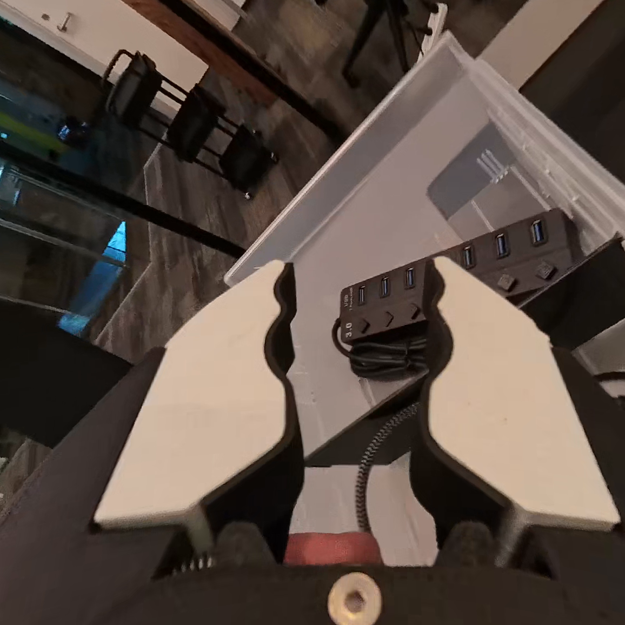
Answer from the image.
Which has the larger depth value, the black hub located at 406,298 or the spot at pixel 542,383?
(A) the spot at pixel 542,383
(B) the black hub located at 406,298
B
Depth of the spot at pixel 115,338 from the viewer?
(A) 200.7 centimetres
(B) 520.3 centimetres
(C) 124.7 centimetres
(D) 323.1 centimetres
D
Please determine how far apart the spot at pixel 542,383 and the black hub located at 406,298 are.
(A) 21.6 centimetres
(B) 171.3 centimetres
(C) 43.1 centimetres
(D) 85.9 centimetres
A
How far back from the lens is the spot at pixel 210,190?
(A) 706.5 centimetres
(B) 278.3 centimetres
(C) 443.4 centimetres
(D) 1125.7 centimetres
B
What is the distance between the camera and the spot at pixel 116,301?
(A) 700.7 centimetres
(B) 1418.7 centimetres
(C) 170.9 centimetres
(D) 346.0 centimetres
D
